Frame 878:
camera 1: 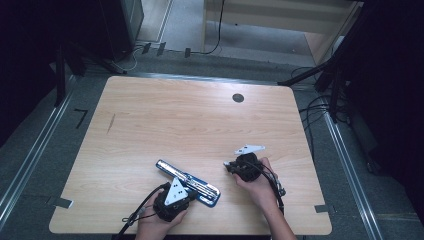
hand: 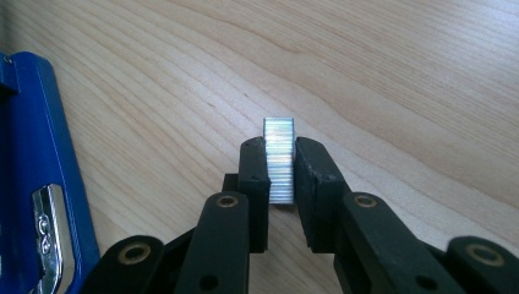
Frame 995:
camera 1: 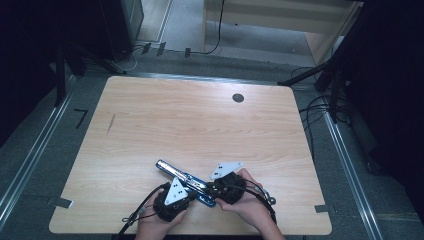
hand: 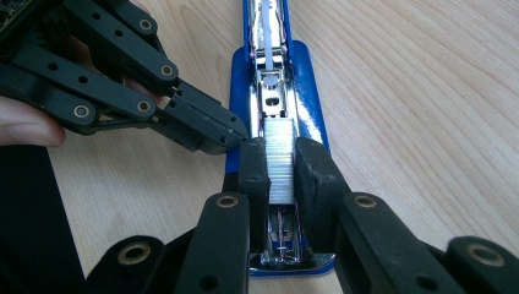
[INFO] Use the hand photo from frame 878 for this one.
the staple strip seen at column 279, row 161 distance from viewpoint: 3.7 inches
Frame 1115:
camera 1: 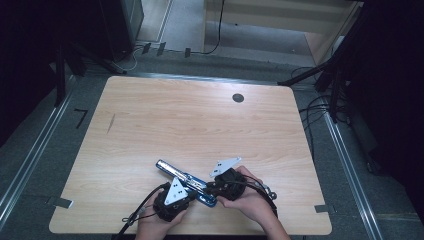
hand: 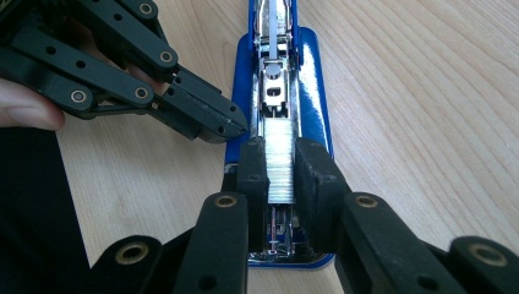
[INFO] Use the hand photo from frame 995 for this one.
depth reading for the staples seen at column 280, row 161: 3.7 inches
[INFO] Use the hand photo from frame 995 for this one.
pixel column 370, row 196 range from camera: 2.8 inches
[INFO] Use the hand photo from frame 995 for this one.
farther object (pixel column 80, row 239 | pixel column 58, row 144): pixel column 80, row 239
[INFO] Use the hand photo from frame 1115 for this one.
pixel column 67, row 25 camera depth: 4.7 inches
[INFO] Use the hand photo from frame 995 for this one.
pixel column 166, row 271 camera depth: 2.3 inches
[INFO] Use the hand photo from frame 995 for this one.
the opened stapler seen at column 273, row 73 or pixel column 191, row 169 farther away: pixel column 191, row 169
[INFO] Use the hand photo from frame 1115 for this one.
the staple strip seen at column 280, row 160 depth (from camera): 3.8 inches
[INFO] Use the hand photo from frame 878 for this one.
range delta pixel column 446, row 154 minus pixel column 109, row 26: -1.8 inches
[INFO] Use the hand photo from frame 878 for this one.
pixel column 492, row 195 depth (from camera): 4.1 inches
